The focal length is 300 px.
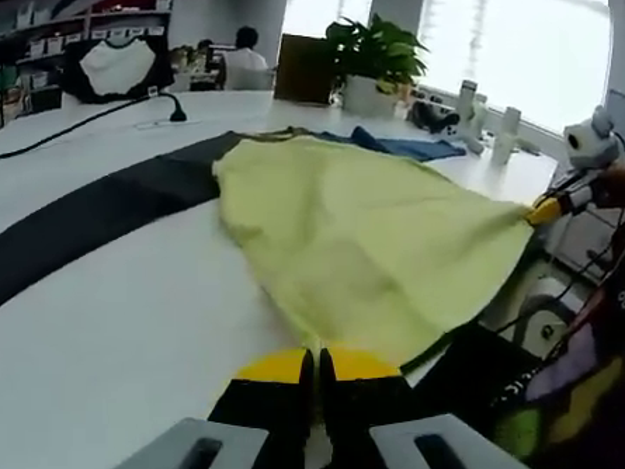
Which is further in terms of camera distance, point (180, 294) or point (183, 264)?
point (183, 264)

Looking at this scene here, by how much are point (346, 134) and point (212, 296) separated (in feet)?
1.671

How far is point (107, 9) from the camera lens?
108.70 inches

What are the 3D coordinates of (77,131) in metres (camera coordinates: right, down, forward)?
(-0.479, -0.198, 0.430)

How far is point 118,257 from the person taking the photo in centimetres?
17.3

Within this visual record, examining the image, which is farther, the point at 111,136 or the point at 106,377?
the point at 111,136

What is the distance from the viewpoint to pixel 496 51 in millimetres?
1690

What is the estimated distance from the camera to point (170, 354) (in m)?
0.123

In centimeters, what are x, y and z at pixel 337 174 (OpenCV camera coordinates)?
(2.9, -6.9, 33.7)

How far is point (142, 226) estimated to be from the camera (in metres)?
0.209

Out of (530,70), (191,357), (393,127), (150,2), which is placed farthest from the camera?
(150,2)

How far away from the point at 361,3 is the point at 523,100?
207.2 cm

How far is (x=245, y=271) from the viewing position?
0.609 ft

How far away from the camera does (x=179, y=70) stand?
244.4 cm

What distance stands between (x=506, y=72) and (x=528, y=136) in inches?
22.17

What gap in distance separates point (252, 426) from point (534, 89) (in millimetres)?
2541

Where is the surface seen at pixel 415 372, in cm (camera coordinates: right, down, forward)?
(5.1, 7.0, 13.1)

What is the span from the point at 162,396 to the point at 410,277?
0.159m

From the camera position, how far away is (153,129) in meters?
0.459

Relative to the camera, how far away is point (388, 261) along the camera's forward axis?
7.56 inches

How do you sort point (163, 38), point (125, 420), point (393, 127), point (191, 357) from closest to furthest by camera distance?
1. point (125, 420)
2. point (191, 357)
3. point (393, 127)
4. point (163, 38)

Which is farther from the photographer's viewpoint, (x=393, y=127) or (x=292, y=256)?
(x=393, y=127)

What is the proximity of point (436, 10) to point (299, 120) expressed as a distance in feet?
8.052
